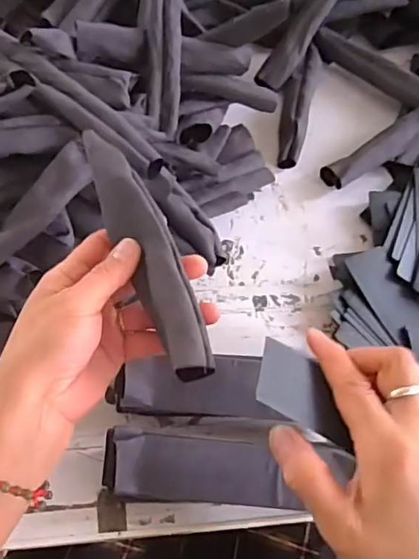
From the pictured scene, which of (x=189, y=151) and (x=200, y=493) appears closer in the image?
(x=200, y=493)

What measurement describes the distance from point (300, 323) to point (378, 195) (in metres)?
0.171

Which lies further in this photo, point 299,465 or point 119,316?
point 119,316

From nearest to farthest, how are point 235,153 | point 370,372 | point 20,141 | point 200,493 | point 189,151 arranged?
1. point 370,372
2. point 200,493
3. point 20,141
4. point 189,151
5. point 235,153

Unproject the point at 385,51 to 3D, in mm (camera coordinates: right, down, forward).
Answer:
(217, -284, 730)

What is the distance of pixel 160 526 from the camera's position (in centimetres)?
40.2

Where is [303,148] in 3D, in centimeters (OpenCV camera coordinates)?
(9.9, -14.1, 61.6)

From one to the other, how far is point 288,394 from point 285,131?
0.391 m

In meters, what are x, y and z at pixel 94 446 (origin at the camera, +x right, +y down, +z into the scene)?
(-0.095, 0.136, 0.426)

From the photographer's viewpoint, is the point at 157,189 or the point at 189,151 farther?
the point at 189,151

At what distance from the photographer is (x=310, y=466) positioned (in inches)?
11.07

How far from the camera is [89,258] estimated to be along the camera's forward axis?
1.144 ft

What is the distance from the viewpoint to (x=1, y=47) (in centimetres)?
46.2

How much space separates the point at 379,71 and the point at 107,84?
1.142ft

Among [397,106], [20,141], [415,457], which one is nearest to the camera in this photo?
[415,457]

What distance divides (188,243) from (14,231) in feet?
0.484

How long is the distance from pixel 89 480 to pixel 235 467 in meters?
0.120

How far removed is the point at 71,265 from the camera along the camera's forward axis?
343mm

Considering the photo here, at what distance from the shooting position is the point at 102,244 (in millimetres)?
354

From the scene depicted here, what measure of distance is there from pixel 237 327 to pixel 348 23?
0.453 meters

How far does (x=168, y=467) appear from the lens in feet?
1.310

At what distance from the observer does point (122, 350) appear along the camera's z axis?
35.4cm

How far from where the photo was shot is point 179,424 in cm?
44.9
